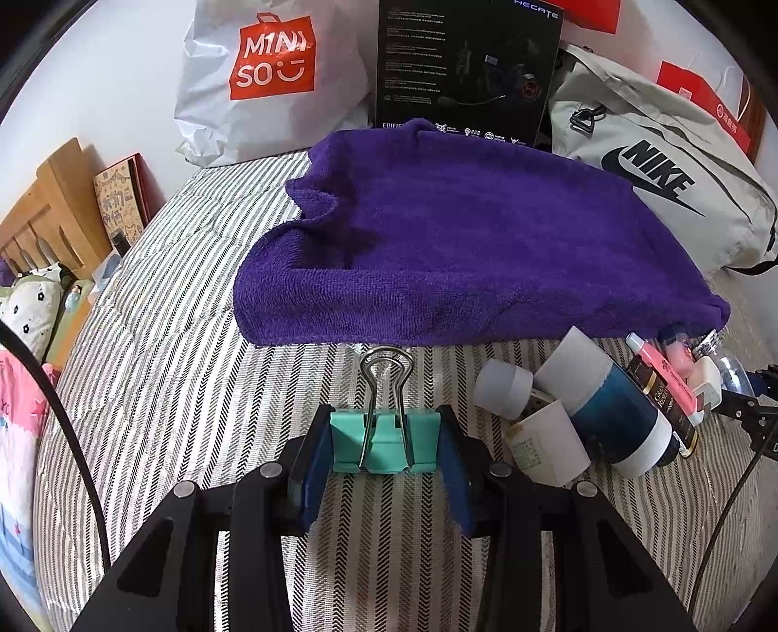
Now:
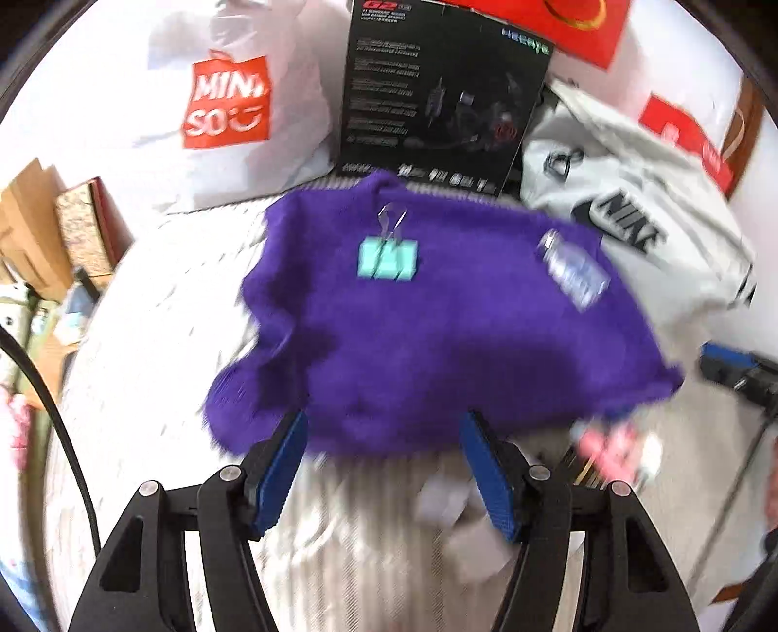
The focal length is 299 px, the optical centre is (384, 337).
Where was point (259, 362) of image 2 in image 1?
[304, 228]
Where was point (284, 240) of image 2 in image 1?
[331, 158]
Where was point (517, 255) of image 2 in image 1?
[553, 193]
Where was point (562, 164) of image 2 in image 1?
[587, 119]
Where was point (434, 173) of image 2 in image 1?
[468, 131]
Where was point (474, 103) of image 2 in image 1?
[498, 63]
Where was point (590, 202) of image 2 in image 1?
[617, 151]
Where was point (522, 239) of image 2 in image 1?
[556, 180]
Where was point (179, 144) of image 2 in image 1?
[226, 97]
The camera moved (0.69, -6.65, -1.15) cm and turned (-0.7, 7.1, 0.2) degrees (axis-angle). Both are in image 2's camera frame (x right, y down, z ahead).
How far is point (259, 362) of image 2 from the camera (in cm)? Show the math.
Same point in image 1: (304, 228)
Lens distortion: too large to triangulate
Depth ≈ 13.9 cm
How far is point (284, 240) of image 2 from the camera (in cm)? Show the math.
Same point in image 1: (331, 158)
Lens distortion: too large to triangulate
Depth ≈ 19.9 cm
